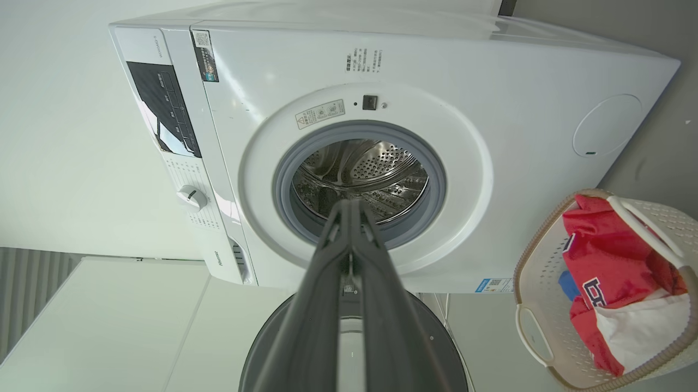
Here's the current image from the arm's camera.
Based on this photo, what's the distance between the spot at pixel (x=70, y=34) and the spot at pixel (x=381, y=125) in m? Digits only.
1.148

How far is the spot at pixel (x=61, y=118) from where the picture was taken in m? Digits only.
1.038

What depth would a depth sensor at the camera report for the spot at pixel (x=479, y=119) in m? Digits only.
0.418

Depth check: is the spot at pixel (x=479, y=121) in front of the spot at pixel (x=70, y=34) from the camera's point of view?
yes

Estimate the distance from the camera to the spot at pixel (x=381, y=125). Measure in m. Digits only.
0.449

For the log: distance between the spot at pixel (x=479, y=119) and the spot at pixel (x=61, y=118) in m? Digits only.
1.503

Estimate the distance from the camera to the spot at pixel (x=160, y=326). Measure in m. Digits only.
1.293

